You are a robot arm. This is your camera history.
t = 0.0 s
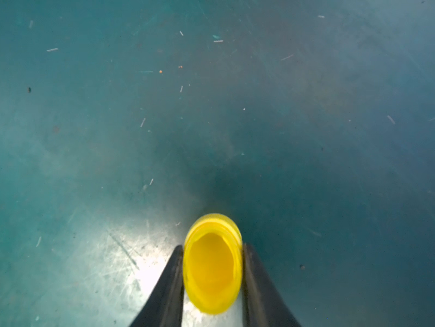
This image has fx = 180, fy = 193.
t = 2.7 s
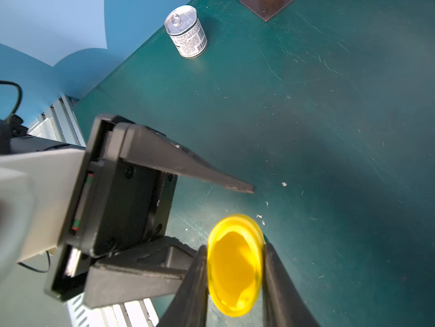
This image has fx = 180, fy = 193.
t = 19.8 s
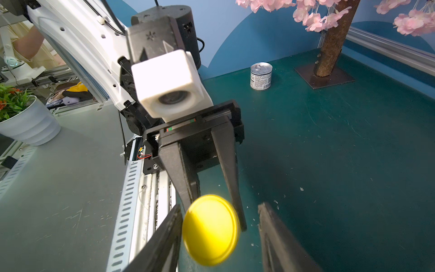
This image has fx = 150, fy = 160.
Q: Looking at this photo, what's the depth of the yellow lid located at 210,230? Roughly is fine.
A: 9 cm
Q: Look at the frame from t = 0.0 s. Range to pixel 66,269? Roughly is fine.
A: 11 cm
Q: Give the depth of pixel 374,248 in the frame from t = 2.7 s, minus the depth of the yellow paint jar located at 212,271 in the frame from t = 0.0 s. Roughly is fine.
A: 14 cm
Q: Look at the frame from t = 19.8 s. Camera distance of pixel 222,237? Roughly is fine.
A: 8 cm
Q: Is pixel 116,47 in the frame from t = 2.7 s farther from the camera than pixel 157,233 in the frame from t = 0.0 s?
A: yes
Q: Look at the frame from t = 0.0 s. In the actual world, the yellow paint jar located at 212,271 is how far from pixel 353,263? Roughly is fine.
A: 9 cm
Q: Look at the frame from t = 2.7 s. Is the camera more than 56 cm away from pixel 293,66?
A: no
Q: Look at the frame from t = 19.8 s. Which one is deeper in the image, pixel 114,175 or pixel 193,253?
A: pixel 114,175
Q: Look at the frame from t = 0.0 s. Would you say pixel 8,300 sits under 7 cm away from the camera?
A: no
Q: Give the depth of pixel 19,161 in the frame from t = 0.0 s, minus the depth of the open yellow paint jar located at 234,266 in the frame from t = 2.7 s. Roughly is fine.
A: 3 cm
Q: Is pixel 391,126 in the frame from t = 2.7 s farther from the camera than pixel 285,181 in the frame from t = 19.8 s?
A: no
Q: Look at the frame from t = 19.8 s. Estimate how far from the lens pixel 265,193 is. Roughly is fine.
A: 32 cm
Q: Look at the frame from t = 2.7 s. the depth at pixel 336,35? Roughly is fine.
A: 32 cm
